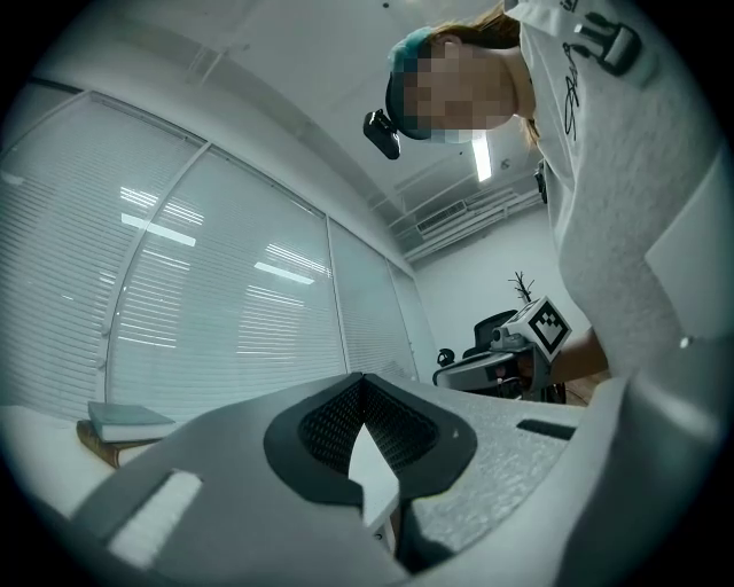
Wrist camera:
**Question:** Is the separation between pixel (408, 205) and the camera under 1 m? True or false?
**Answer:** False

**Question:** Need the closer of pixel (204, 281) and pixel (482, 150) to the camera.
**Answer:** Pixel (204, 281)

**Question:** how far away is pixel (382, 354) from the camera in this shot
(in m) A rough figure will do.
**Answer:** Around 1.4 m

**Question:** Find the distance between pixel (484, 292) and the camera. (in m) A rough figure will do.
**Answer:** Around 2.6 m

**Question:** closest to cam between pixel (438, 250) and pixel (447, 320)?
**Answer:** Pixel (447, 320)

**Question:** Find the real distance, not the image one, between pixel (408, 205) and pixel (438, 250). (in m) A rough figure will do.
**Answer:** Around 1.1 m

